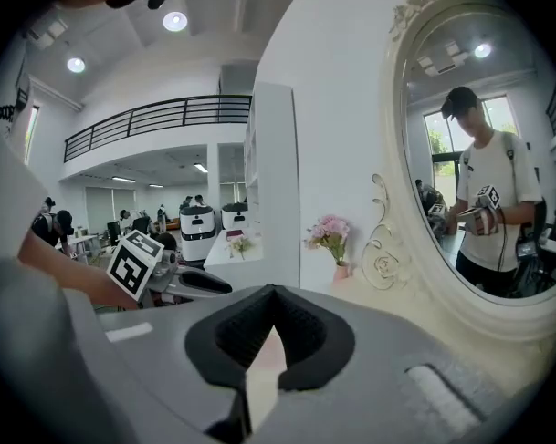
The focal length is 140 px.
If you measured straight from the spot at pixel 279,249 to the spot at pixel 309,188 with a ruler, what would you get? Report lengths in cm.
40.0 cm
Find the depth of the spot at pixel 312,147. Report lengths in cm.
60.2 cm
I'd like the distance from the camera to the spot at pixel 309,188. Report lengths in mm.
682 mm
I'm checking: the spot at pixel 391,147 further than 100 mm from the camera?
yes
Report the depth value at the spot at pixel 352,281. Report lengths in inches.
15.0 in
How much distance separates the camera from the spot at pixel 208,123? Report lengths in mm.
2207 mm
